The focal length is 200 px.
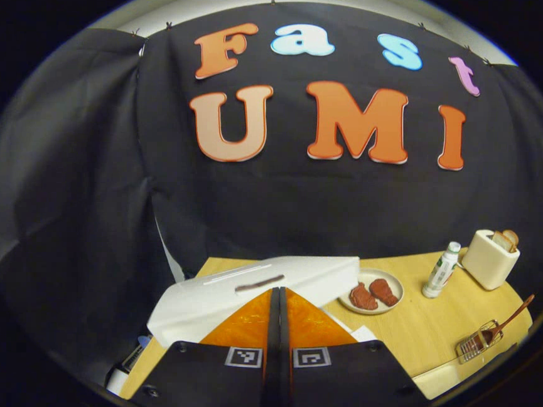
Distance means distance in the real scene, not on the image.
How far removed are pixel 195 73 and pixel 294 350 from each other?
2.772 ft

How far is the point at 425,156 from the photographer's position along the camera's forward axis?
1.701 feet

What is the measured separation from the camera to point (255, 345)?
7.1cm

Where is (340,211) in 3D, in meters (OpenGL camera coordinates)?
(0.231, -0.028, -0.643)

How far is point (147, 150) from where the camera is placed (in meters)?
0.67

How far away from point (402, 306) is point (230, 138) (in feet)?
2.50

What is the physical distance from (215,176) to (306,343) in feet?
2.23

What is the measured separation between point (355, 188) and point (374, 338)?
19.65 inches

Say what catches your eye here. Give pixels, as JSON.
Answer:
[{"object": "chopstick holder", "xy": [475, 343]}]

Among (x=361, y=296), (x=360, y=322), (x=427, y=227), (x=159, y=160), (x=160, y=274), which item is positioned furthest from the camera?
(x=160, y=274)

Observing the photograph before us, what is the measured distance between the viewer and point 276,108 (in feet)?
1.86

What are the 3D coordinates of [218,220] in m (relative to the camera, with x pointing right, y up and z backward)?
(-0.205, -0.074, -0.749)

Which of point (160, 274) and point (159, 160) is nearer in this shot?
point (159, 160)

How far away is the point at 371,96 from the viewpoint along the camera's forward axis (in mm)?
493

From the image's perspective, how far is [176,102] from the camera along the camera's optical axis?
617mm

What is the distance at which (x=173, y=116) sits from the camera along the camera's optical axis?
0.64 metres

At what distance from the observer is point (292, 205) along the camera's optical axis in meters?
0.67

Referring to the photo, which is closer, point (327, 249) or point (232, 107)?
point (232, 107)
